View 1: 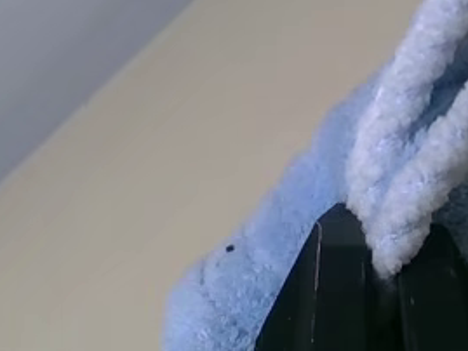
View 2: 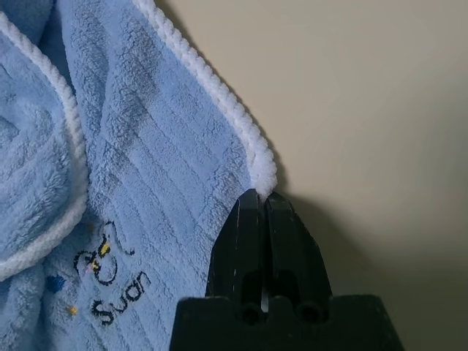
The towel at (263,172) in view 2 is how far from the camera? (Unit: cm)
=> 11.5 cm
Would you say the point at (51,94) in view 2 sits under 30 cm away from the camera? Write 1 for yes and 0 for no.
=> 1
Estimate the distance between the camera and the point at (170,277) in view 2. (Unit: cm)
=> 12.8 cm
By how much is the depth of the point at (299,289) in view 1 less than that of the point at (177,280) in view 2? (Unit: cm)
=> 2.8 cm
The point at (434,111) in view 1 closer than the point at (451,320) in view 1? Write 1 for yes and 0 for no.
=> 0
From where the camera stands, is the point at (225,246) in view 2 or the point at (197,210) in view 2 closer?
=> the point at (225,246) in view 2
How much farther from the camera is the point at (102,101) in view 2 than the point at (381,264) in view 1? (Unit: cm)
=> 4.3 cm
